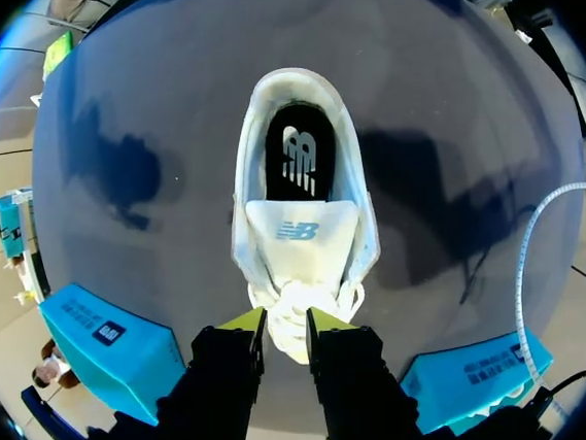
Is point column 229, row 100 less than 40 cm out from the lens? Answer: Yep.
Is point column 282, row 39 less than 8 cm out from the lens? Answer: Nope.
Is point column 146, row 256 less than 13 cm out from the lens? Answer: Nope.
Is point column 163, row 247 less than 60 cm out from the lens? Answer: Yep.
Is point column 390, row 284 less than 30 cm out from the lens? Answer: Yep.
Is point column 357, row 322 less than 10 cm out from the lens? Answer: Nope.
